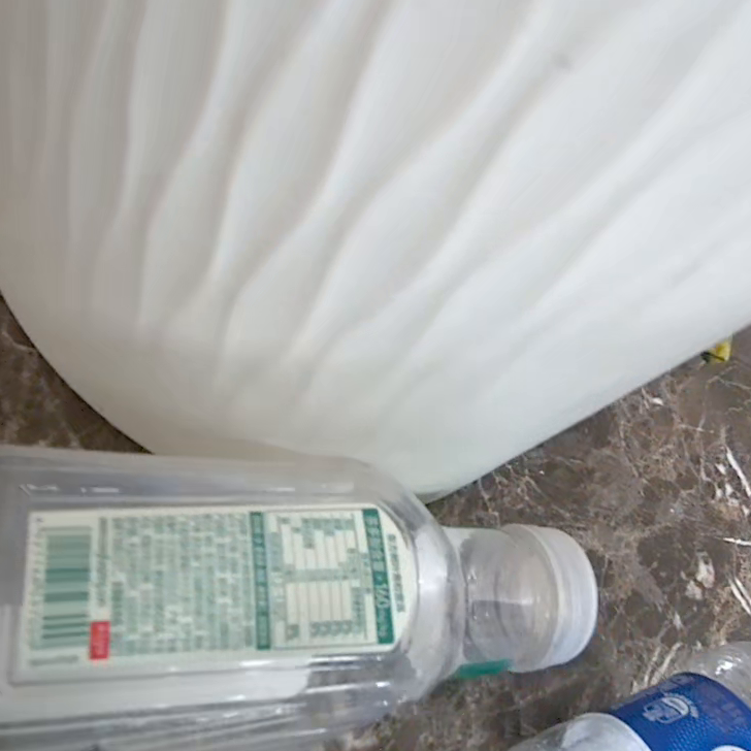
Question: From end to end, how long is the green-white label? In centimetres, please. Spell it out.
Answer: eight centimetres

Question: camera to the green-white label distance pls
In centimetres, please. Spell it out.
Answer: thirteen centimetres

